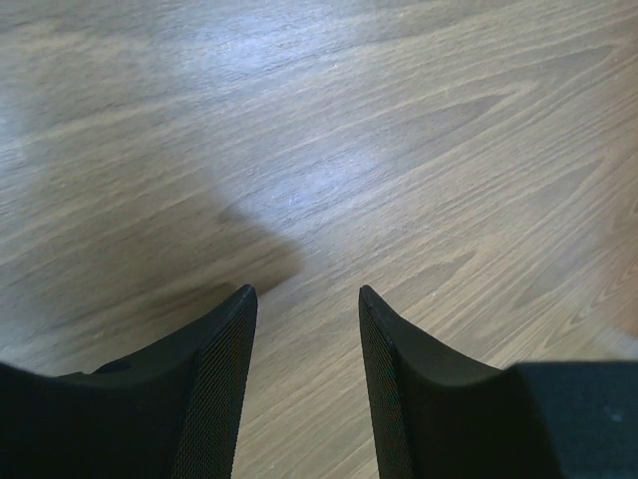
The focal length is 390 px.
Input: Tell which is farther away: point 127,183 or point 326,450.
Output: Point 326,450
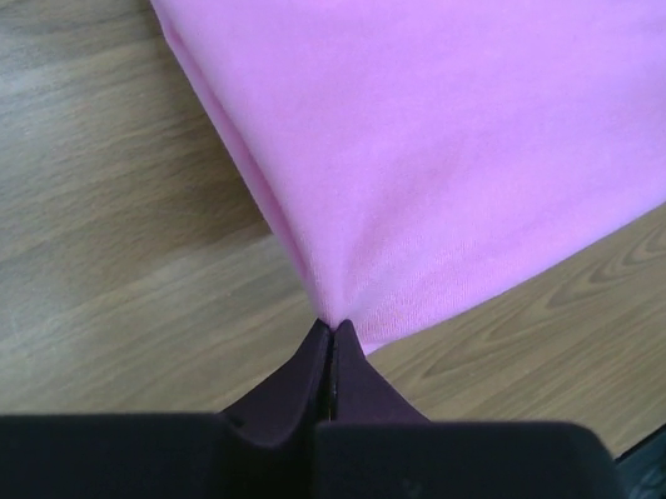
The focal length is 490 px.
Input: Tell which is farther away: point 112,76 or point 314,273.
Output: Point 112,76
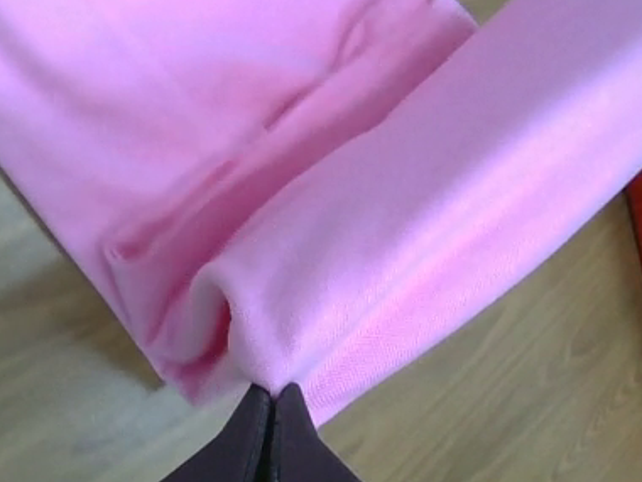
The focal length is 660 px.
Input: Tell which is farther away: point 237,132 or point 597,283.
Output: Point 597,283
